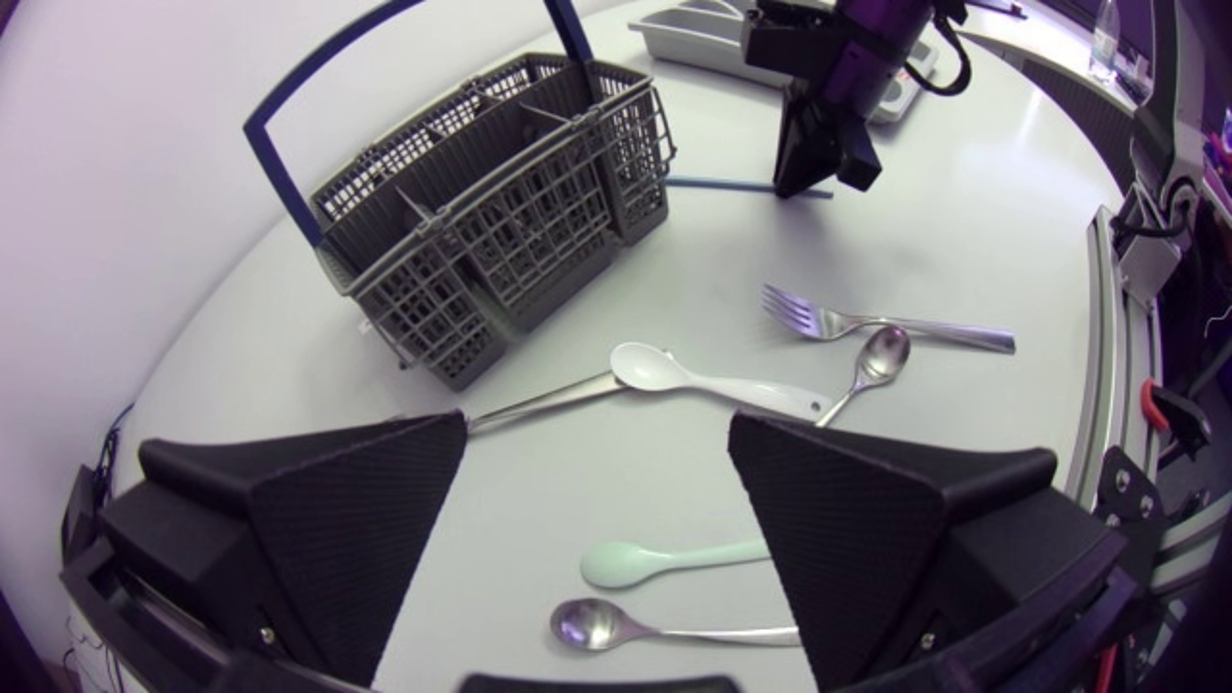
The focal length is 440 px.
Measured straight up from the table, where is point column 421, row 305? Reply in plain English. It's 0.08 meters up.
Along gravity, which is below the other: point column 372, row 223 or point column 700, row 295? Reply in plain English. Point column 700, row 295 is lower.
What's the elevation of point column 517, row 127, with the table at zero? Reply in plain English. It's 0.10 meters up.
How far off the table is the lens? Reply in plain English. The camera is at 0.23 meters.
